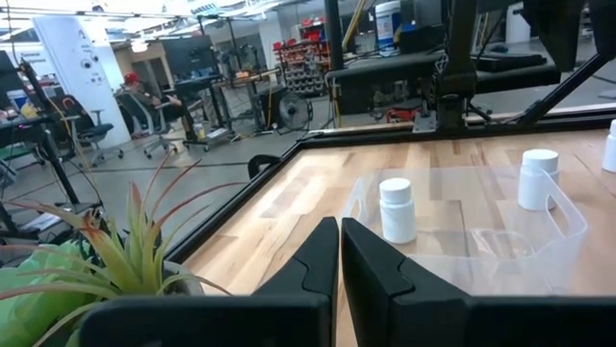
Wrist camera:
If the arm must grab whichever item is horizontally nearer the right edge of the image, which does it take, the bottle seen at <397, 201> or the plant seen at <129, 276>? the bottle
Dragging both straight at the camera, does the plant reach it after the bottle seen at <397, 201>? no
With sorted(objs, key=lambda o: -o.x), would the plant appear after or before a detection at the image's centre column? after
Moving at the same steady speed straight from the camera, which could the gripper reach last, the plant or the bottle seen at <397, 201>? the bottle
